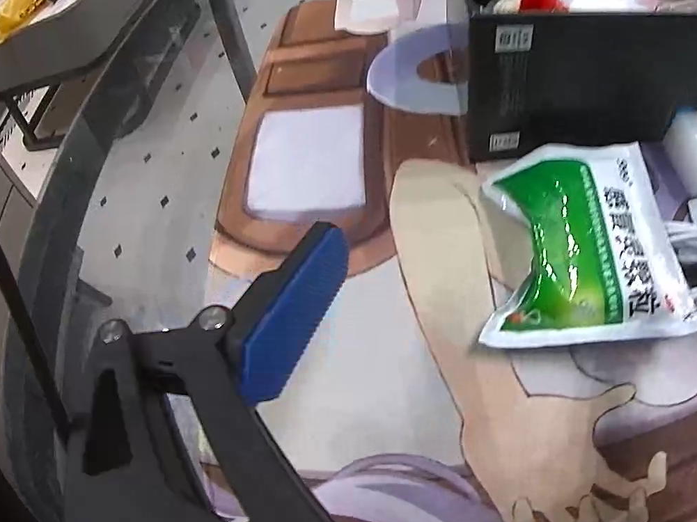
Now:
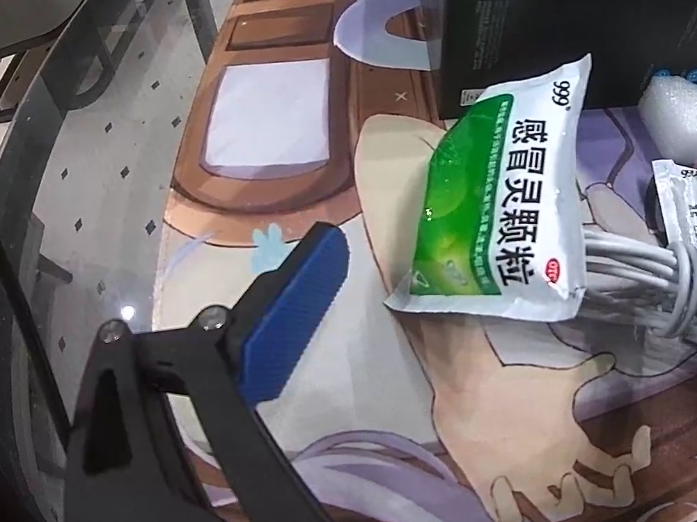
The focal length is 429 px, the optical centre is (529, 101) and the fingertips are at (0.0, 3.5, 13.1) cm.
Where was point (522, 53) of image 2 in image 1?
[546, 99]
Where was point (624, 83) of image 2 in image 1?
[648, 120]
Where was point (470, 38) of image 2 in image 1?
[495, 88]
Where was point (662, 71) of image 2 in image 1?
[685, 107]
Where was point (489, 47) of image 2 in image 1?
[514, 95]
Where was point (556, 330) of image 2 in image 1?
[580, 363]
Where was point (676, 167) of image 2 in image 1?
out of view
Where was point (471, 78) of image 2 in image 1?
[499, 124]
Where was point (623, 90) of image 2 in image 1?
[648, 126]
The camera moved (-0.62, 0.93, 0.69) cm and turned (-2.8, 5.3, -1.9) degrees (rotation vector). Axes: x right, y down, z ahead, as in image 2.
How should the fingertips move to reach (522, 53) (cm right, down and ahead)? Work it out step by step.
Same point in image 1: (546, 99)
Lens distortion: small
Corrected for the turn = (546, 99) rotated by (2.8, -5.3, 1.9) degrees = (507, 78)
Parallax in y = 78 − 53 = 25 px
Pixels from centre = 78 − 101 = -23 px
Depth = (focal length × move down − pixels from centre × move ahead) ÷ parallax = (429 × 0.93 − (-23) × 0.69) ÷ 25 = (398.97 − (-15.87)) ÷ 25 = 414.84 ÷ 25 = 16.6 cm
Right of the camera = (x − centre x) × depth ÷ focal length = (522 − 529) × 16.6 ÷ 429 = -0.3 cm
Down from the camera = (y − centre y) × depth ÷ focal length = (53 − 101) × 16.6 ÷ 429 = -1.9 cm
From the fingertips = (right, down, depth) − fingertips = (-0.3, -1.9, 16.6) − (0.0, 3.5, 13.1) = (-0.3, -5.4, 3.5) cm
If I closed now, would that point be between the fingertips? no
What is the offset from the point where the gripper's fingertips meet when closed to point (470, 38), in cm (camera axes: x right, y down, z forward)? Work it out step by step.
Same point in image 1: (495, 88)
Lens distortion: small
Corrected for the turn = (495, 88) rotated by (2.8, -5.3, 1.9) degrees = (455, 65)
Parallax in y = 65 − 38 = 27 px
Pixels from centre = 65 − 101 = -36 px
Depth = (focal length × move down − pixels from centre × move ahead) ÷ parallax = (429 × 0.93 − (-36) × 0.69) ÷ 27 = (398.97 − (-24.84)) ÷ 27 = 423.81 ÷ 27 = 15.7 cm
Right of the camera = (x − centre x) × depth ÷ focal length = (470 − 529) × 15.7 ÷ 429 = -2.2 cm
Down from the camera = (y − centre y) × depth ÷ focal length = (38 − 101) × 15.7 ÷ 429 = -2.3 cm
From the fingertips = (right, down, depth) − fingertips = (-2.2, -2.3, 15.7) − (0.0, 3.5, 13.1) = (-2.2, -5.8, 2.6) cm
If I closed now, would that point be between the fingertips? no
